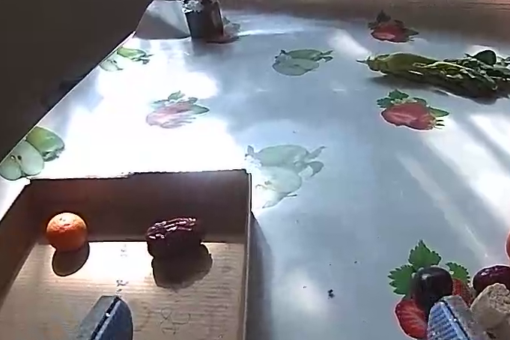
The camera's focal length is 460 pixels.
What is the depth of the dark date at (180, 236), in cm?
33.5
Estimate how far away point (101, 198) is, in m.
0.369
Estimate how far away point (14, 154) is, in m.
0.425
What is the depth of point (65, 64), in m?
1.521
